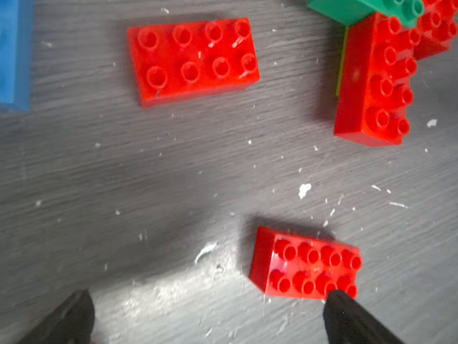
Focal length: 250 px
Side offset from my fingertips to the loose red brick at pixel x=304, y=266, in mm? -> right: 58 mm
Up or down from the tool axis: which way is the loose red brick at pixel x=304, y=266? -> down
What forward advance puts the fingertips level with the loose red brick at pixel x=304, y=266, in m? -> 0.042 m
